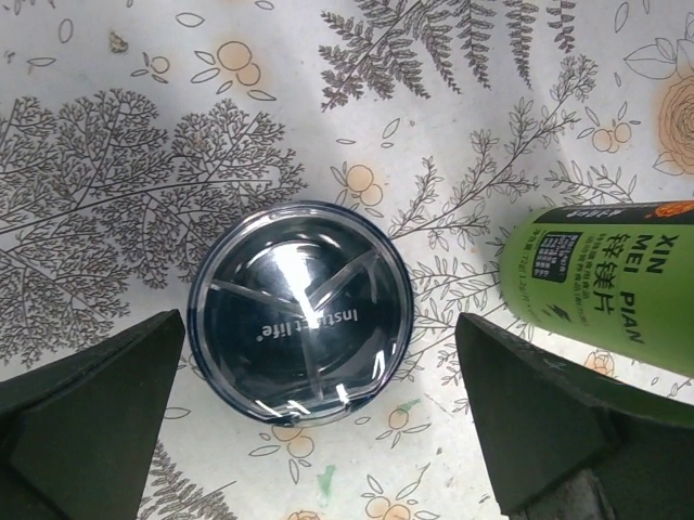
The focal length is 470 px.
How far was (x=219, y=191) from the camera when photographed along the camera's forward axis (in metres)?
0.16

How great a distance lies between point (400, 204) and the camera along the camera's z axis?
176 mm

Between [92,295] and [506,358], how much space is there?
0.13 m

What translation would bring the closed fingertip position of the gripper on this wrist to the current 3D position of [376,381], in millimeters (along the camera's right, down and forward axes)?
(20, 22, 14)

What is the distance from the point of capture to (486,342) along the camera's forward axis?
0.409 ft

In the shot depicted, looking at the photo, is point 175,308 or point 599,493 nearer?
point 599,493

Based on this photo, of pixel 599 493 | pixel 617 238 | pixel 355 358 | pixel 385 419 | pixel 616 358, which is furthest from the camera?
pixel 616 358

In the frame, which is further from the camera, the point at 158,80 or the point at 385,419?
the point at 385,419

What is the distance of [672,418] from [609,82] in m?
0.17

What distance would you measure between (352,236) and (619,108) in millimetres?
131

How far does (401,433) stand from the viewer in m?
0.18

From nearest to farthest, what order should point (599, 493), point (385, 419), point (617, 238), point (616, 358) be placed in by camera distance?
point (599, 493) → point (617, 238) → point (385, 419) → point (616, 358)

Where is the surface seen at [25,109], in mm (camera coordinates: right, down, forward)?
(-101, -47, 141)

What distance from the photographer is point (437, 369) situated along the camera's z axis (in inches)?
7.29

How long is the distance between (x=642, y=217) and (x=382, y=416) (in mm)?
111

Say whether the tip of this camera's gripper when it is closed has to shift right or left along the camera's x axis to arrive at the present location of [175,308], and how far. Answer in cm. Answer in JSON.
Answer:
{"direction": "left", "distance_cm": 4.5}

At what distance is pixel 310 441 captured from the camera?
0.571ft

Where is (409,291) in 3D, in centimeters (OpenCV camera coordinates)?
(2.1, 1.1, 16.1)

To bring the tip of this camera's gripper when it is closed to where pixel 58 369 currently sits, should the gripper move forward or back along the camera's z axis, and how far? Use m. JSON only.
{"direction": "back", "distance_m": 0.058}

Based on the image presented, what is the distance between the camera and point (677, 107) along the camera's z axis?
8.06 inches

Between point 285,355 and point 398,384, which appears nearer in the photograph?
point 285,355

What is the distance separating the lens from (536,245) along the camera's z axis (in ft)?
0.56

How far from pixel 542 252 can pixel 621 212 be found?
28 mm

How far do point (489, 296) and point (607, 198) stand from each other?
0.07m

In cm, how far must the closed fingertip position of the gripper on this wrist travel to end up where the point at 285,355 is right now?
1.6

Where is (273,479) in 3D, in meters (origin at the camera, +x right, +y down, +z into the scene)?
(-0.028, 0.082, 0.171)

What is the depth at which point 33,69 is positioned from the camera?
141mm
